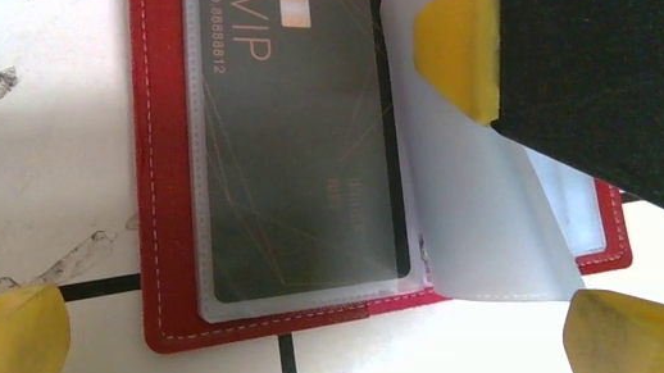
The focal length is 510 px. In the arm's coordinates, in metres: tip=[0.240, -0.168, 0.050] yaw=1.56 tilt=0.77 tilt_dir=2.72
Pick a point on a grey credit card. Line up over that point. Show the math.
Grey credit card: at (307, 215)
Where the gripper would land: (266, 296)
Error right in the picture ≈ 0.011 m
Error up in the picture ≈ 0.019 m
Picture right, in the arm's axes = (cos(yaw), sin(yaw)) = (cos(1.56), sin(1.56)) = (0.011, 1.000)
Picture up, in the arm's axes = (-sin(yaw), cos(yaw)) = (-1.000, 0.011)
Move = error right × picture right + error up × picture up = 0.011 × (0.011, 1.000) + 0.019 × (-1.000, 0.011) = (-0.019, 0.011) m
Target = tip + move = (0.240, -0.168) + (-0.019, 0.011) = (0.221, -0.157) m
Length of the move = √((-0.019)² + 0.011²) = 0.022 m
Lined up before the move (within 0.02 m)? 0.022 ≥ 0.02, so no
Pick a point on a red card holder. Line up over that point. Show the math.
Red card holder: at (176, 327)
Where the gripper would land: (266, 296)
Error right in the picture ≈ -0.021 m
Error up in the picture ≈ -0.007 m
Picture right, in the arm's axes = (cos(yaw), sin(yaw)) = (cos(1.56), sin(1.56)) = (0.011, 1.000)
Picture up, in the arm's axes = (-sin(yaw), cos(yaw)) = (-1.000, 0.011)
Move = error right × picture right + error up × picture up = -0.021 × (0.011, 1.000) + (-0.007) × (-1.000, 0.011) = (0.007, -0.021) m
Target = tip + move = (0.240, -0.168) + (0.007, -0.021) = (0.247, -0.189) m
Length of the move = √(0.007² + (-0.021)²) = 0.022 m
Lined up before the move (within 0.02 m)? 0.022 ≥ 0.02, so no
